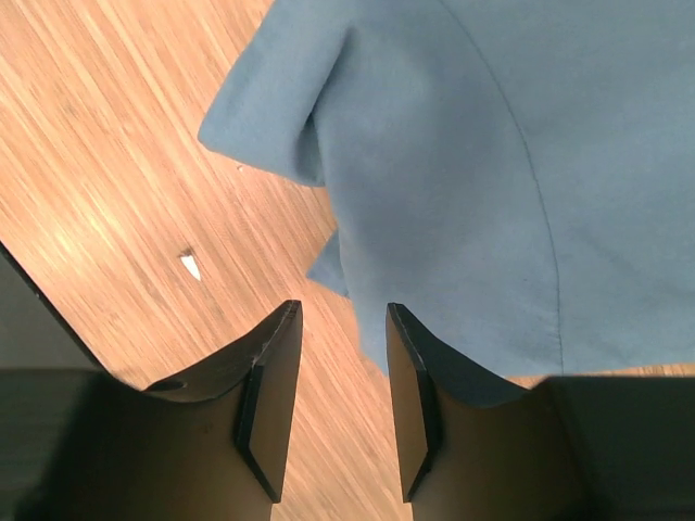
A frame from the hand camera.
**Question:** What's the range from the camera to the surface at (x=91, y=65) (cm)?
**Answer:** 19.1

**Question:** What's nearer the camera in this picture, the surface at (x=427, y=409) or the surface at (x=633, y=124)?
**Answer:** surface at (x=427, y=409)

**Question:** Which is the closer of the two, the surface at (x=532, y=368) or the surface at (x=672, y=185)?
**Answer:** surface at (x=672, y=185)

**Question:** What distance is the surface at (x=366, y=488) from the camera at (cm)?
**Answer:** 28.0

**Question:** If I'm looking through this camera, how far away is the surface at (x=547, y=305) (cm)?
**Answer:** 21.3

